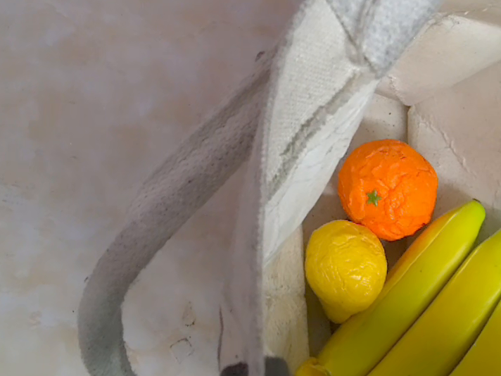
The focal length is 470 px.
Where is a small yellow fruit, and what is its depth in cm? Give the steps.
Pixel: (344, 265)
Endpoints: (310, 287), (381, 245)
Span in pixels = sqrt((381 - 310)**2 + (287 - 245)**2) = 82 px
True span ~ 5.3 cm
Depth = focal length * true span / span in pixels = 470 * 5.3 / 82 = 30.4 cm
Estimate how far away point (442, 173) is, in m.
0.36
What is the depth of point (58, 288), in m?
0.30
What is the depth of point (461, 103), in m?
0.35
